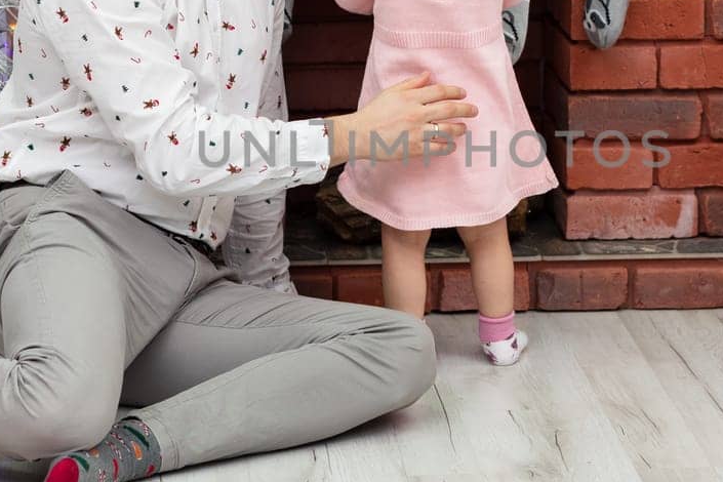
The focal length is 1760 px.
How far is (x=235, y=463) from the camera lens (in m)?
2.44

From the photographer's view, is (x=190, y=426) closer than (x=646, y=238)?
Yes

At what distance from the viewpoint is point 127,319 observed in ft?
8.14

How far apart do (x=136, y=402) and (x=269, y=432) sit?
29 centimetres

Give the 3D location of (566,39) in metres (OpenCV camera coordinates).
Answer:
(0.36, -0.36, 3.09)

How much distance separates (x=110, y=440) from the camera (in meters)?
2.33

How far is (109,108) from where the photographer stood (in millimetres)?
2388

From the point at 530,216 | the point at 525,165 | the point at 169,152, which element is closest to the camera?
the point at 169,152

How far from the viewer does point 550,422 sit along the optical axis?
8.50 ft

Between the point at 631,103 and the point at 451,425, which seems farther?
the point at 631,103

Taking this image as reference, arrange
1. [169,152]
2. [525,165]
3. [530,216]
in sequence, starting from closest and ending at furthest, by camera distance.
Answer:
[169,152]
[525,165]
[530,216]

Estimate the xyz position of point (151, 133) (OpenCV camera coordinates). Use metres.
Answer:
(-0.28, -0.14, 2.37)

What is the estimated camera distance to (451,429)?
8.43 ft

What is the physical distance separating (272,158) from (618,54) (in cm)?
83

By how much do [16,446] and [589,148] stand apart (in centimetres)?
123

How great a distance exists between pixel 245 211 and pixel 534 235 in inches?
25.0

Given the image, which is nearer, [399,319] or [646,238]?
[399,319]

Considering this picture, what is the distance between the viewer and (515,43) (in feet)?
9.57

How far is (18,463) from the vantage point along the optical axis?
2461mm

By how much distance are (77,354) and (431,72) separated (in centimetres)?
76

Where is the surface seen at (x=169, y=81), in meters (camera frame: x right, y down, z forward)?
(-0.26, -0.21, 2.38)

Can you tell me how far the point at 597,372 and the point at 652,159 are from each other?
481 mm

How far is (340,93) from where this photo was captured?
3386 millimetres
